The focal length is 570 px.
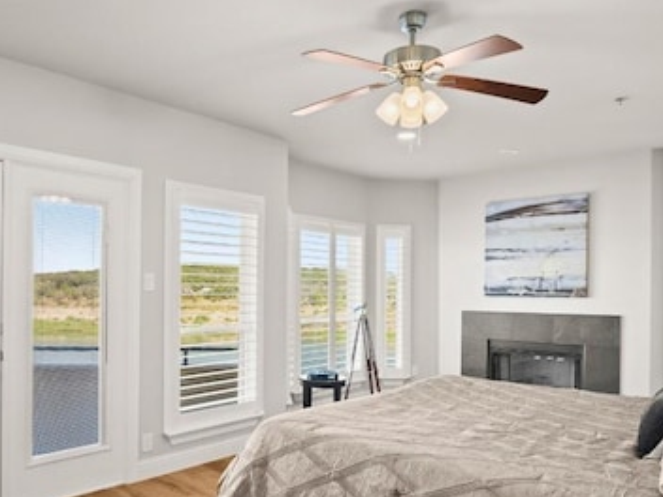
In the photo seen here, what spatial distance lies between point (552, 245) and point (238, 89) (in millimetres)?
3641

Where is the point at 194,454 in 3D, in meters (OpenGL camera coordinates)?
(-1.02, -1.53, -4.10)

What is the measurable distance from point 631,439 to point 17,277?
3225 mm

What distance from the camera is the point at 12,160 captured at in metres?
3.17

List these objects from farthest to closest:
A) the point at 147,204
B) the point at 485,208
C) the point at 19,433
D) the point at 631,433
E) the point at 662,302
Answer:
1. the point at 485,208
2. the point at 662,302
3. the point at 147,204
4. the point at 19,433
5. the point at 631,433

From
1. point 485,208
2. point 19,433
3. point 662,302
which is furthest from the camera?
point 485,208

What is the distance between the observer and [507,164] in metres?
6.00

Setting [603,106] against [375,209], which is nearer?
[603,106]

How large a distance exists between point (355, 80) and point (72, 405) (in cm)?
268

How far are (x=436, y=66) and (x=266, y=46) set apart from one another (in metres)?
0.95

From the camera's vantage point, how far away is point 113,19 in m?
2.75

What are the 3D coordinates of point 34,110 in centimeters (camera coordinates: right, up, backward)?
(-178, 82, -330)

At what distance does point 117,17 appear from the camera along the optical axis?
108 inches

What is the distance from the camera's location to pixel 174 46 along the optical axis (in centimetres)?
305

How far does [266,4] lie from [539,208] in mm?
4120

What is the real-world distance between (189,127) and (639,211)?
4.03 m

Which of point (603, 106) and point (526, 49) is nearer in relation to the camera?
point (526, 49)

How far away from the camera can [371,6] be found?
2675 mm

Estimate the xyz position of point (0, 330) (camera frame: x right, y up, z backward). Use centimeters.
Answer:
(-189, -47, -308)

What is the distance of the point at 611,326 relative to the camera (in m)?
5.50

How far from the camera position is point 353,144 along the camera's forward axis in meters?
5.14

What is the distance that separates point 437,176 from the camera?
21.5ft

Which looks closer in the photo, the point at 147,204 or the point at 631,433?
the point at 631,433
